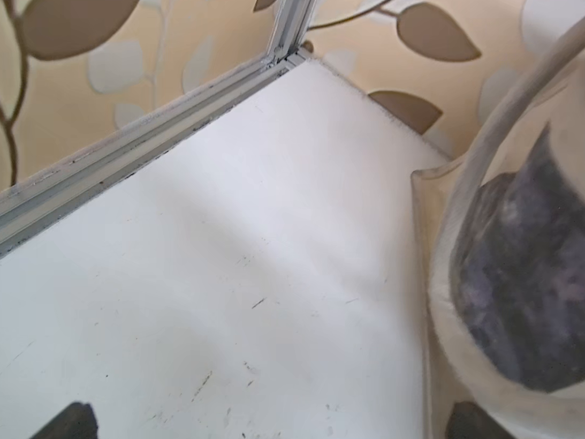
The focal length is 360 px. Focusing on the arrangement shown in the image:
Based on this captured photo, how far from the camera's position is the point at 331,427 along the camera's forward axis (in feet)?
0.795

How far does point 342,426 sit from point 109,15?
0.335m

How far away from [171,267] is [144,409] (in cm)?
9.0

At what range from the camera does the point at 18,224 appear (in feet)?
0.854

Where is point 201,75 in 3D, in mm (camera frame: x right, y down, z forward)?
(-114, -168, 440)

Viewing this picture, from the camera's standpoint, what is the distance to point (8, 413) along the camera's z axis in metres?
0.183

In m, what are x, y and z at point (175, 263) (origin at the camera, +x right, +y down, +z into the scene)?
(-0.088, 0.031, 0.264)

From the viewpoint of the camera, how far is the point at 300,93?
0.449 meters

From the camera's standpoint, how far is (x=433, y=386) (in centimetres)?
28.9

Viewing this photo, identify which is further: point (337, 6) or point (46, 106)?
point (337, 6)

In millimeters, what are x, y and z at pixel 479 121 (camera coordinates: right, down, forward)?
(247, -122, 487)

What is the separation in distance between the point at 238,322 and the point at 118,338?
3.15 inches

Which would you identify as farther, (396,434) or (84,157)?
(84,157)

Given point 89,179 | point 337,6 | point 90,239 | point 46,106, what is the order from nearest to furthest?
point 90,239 → point 46,106 → point 89,179 → point 337,6

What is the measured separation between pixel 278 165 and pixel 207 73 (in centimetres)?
17.5

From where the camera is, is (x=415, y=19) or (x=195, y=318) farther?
(x=415, y=19)

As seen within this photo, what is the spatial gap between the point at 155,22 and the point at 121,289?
22.8 cm

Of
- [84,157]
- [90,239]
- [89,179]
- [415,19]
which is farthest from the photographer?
[415,19]

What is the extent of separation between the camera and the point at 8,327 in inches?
7.99

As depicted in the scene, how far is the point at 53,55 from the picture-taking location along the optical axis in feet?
0.835

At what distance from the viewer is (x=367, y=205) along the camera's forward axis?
381 mm

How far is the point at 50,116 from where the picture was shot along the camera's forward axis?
0.932 feet

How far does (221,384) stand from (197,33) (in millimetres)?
332
